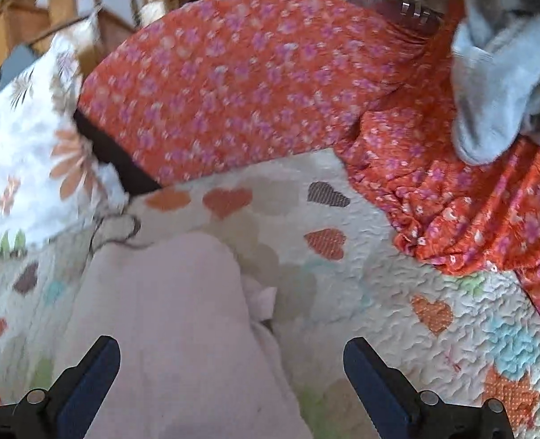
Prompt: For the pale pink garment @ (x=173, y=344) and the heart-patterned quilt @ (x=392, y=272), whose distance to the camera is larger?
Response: heart-patterned quilt

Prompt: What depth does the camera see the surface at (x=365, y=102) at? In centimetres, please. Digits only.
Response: 53.1

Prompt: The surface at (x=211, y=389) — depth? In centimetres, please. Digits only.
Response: 16.7

